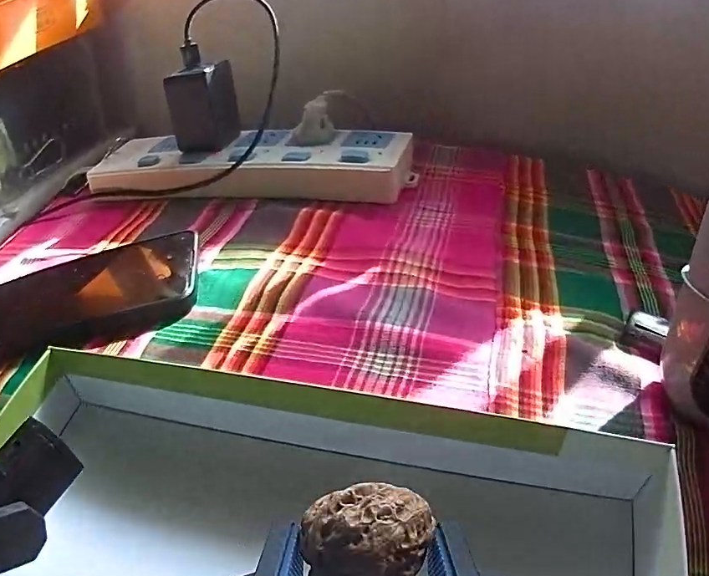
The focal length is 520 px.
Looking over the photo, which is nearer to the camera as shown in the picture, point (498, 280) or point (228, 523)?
point (228, 523)

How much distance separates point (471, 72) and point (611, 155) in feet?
0.449

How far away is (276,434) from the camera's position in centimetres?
18.1

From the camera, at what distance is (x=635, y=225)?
1.053 ft

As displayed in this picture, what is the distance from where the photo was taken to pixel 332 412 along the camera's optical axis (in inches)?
6.55

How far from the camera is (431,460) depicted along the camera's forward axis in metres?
0.167

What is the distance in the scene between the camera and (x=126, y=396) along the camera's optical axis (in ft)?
0.639

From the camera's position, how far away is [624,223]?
32.2cm

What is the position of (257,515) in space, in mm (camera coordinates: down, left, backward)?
(76, 34, -161)

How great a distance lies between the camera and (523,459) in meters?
0.154

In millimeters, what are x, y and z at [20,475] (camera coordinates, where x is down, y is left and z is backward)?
(49, 100, -122)

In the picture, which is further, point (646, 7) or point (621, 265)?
point (646, 7)

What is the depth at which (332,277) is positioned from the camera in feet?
0.889

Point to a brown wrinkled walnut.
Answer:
(368,548)

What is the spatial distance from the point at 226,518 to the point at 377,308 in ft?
0.406

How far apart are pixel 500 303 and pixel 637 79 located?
0.266 m

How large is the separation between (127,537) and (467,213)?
267 mm
